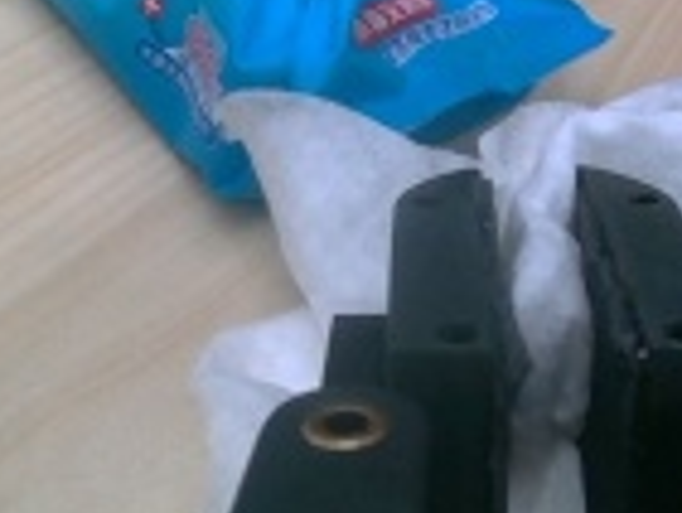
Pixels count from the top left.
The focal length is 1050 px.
The range from the camera to the white wipe at pixel (660, 162) is 11.7 centimeters.
Taking depth into account, the white wipe at pixel (660, 162) and pixel (481, 60) are 15.2 centimeters apart.
The range from the camera to pixel (563, 152) is 11.4 centimeters.
Pixel (118, 123) appears at a camera distance of 27.4 centimeters.
